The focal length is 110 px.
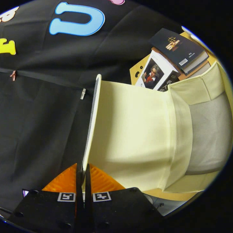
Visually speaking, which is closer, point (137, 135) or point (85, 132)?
point (137, 135)

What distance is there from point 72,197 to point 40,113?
81.6cm

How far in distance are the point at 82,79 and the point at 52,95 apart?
31.2 centimetres

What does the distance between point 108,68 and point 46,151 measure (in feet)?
2.859

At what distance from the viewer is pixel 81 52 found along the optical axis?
0.586m

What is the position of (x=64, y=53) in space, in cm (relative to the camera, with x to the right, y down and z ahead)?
(-32.6, -53.6, 56.8)

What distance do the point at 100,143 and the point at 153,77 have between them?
0.379 metres

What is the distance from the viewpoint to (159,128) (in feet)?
0.761

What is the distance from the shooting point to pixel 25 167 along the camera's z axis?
47.2 centimetres

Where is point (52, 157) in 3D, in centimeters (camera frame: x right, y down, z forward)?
(-44.0, 34.8, 60.8)

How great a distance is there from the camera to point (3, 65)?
17.46 inches

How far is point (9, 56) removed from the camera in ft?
1.282

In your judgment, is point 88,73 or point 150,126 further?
point 88,73

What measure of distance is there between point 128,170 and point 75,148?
0.644 meters

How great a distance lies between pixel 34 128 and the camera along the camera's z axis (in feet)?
1.962

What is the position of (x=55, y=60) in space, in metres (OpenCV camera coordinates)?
(-0.426, -0.517, 0.615)

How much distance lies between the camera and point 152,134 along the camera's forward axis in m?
0.220

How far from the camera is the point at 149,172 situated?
197 mm

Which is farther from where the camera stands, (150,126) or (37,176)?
(37,176)

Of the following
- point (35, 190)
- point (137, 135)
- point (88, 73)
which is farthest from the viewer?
point (88, 73)

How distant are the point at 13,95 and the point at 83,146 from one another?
0.788 meters

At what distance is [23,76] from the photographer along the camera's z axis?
0.639 m

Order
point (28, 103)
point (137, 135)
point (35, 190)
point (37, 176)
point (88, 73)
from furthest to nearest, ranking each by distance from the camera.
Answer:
1. point (88, 73)
2. point (28, 103)
3. point (37, 176)
4. point (137, 135)
5. point (35, 190)
